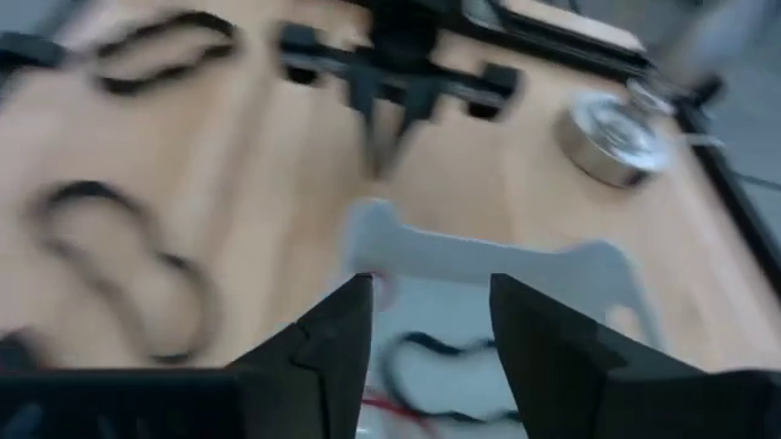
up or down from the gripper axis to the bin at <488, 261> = Down
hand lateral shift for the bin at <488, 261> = Right 5.4 centimeters
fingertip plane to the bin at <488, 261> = 14.6 centimeters
